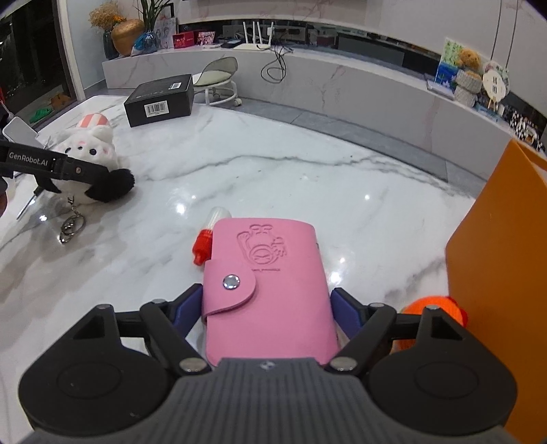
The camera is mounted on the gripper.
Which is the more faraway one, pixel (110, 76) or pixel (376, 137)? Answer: Pixel (110, 76)
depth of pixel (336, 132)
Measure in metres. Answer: 1.134 m
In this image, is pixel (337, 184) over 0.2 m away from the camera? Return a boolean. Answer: True
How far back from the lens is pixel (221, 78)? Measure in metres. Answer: 1.162 m
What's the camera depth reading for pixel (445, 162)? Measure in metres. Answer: 1.033 m
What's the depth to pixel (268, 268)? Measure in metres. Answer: 0.131 m
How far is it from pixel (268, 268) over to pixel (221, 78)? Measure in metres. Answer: 1.341 m
